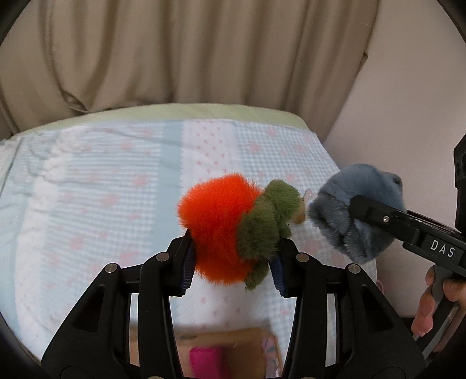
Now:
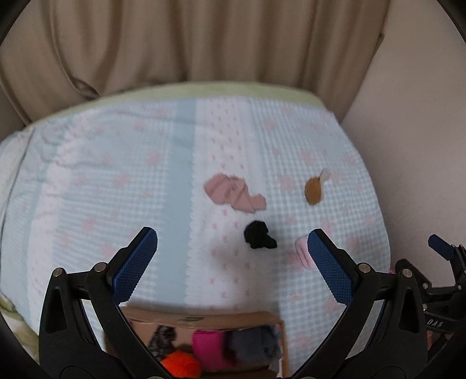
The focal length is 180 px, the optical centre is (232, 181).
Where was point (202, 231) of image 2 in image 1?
hidden
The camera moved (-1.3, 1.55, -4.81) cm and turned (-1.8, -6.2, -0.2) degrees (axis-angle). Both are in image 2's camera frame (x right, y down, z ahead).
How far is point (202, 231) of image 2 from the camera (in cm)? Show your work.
Match in image 1: hidden, so can't triangulate
Depth by eye ≈ 39.4 cm
